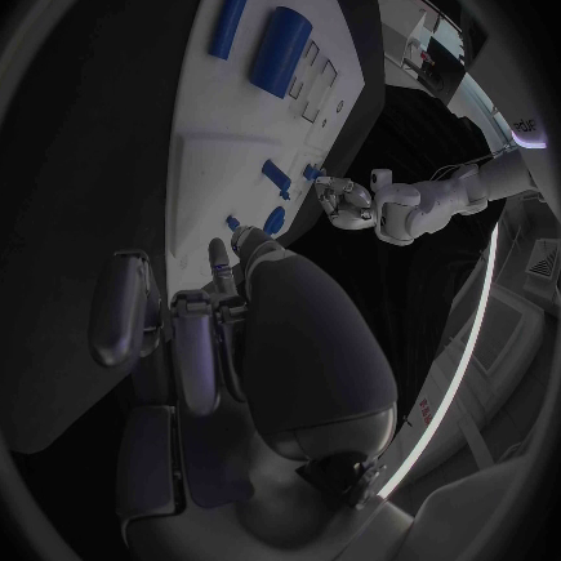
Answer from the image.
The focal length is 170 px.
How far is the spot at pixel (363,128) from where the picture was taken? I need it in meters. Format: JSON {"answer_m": 0.469}
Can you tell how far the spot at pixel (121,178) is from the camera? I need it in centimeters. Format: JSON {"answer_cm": 8.8}
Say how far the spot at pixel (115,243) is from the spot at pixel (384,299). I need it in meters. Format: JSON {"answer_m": 1.079}
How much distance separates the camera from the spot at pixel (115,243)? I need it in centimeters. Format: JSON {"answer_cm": 11.1}
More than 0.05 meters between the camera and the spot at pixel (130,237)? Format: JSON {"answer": true}
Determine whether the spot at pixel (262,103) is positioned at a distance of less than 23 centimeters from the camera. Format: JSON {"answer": true}
